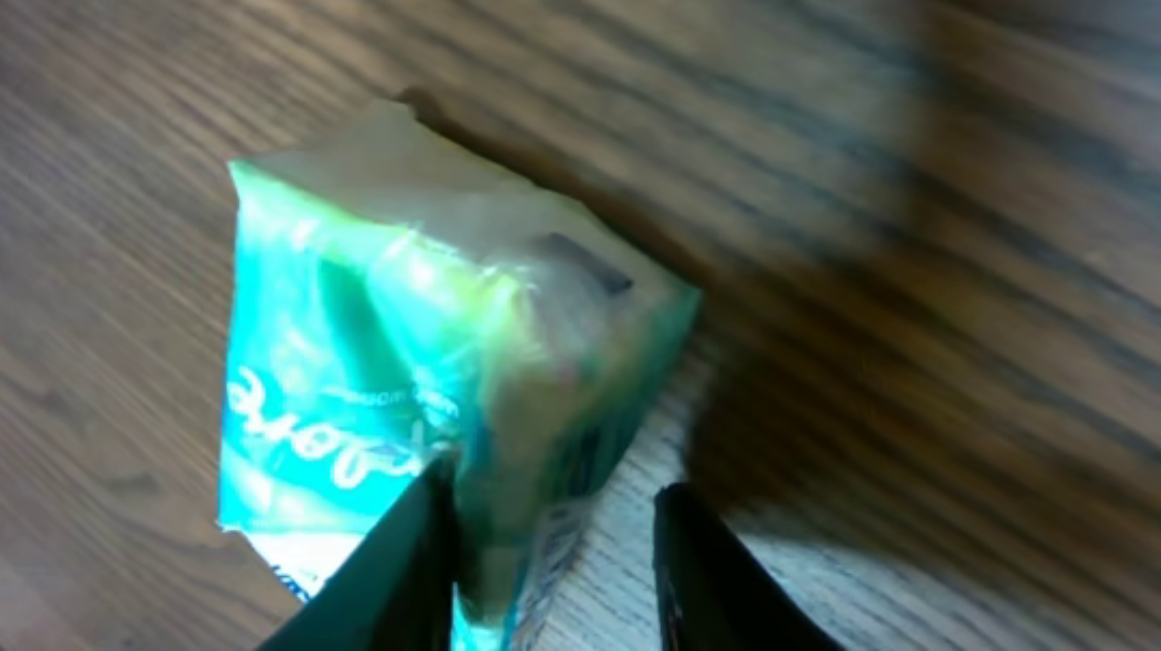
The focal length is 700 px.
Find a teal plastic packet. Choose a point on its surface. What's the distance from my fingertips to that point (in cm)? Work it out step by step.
Where the fingertips would meet: pixel (573, 517), depth: about 9.5 cm
Teal plastic packet: pixel (458, 326), depth: about 7.7 cm
Forward = object depth - fingertip depth = 7.7 - 9.5 = -1.8 cm
Right of the fingertips: about -1.2 cm
Down from the fingertips: about -2.8 cm
Straight-line distance = sqrt(forward^2 + right^2 + down^2) = sqrt((-1.8)^2 + (-1.2)^2 + (-2.8)^2) = 3.5 cm
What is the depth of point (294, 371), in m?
0.088
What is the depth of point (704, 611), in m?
0.065
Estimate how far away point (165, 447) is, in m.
0.168
